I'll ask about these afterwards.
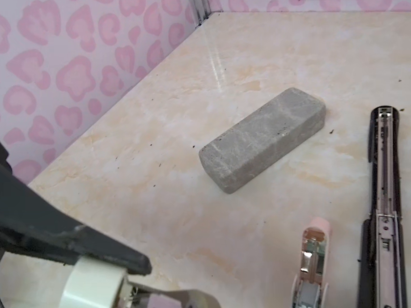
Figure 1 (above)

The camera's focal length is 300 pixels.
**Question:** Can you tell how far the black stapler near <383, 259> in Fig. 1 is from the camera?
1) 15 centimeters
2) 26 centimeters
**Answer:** 2)

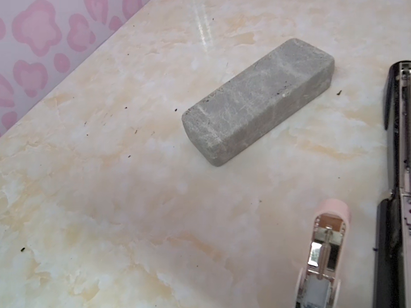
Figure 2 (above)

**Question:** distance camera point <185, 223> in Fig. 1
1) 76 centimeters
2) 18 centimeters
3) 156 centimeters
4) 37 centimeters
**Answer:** 4)

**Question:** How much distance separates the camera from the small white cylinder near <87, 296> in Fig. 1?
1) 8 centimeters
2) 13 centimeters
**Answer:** 1)

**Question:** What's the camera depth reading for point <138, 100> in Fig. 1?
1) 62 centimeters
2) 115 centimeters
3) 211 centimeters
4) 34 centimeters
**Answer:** 1)

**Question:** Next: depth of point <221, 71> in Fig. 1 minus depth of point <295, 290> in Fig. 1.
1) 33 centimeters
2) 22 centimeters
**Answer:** 1)

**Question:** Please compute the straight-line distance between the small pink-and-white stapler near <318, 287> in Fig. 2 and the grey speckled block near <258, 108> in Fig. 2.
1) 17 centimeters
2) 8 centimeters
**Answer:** 1)

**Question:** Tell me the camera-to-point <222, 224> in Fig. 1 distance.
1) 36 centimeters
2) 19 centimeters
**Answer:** 1)

